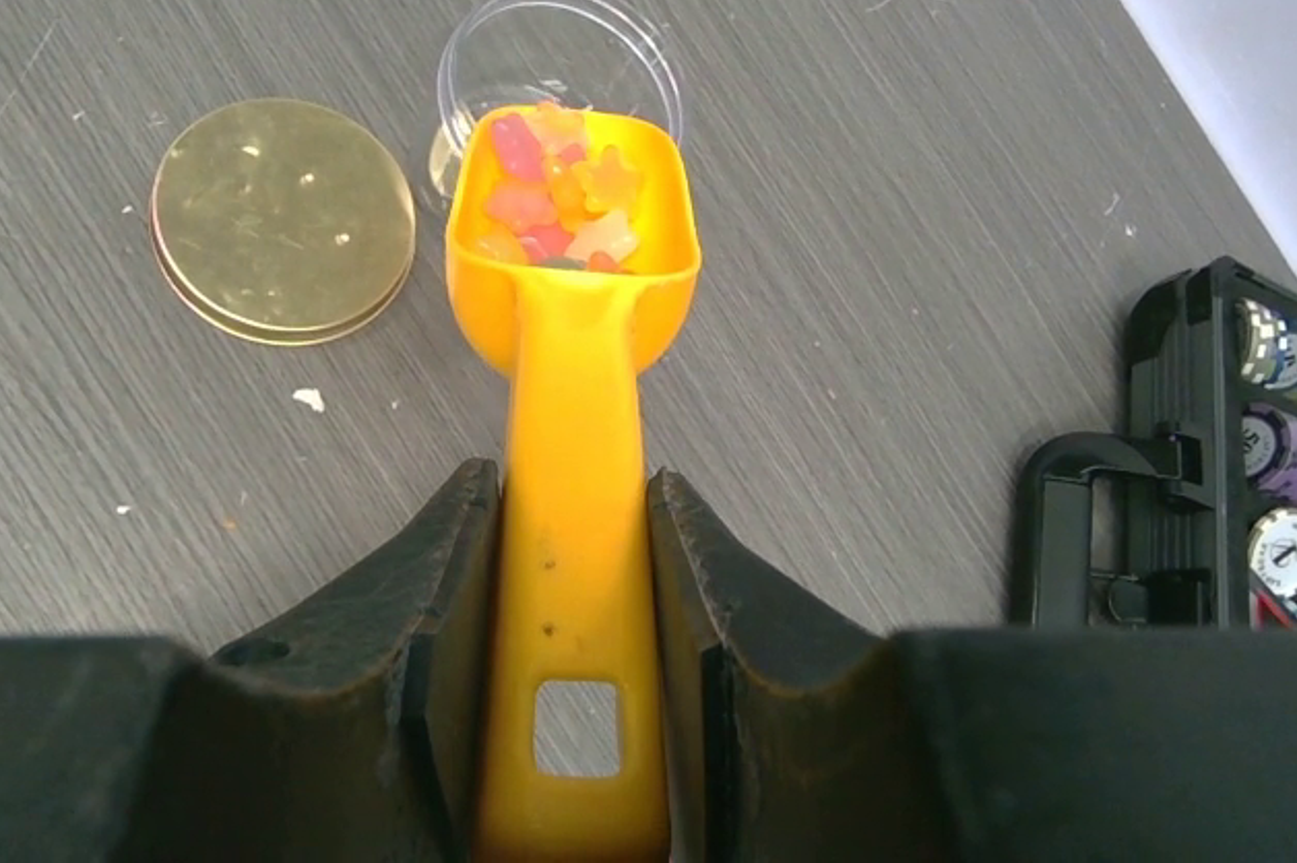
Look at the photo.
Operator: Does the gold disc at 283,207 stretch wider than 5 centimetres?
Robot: yes
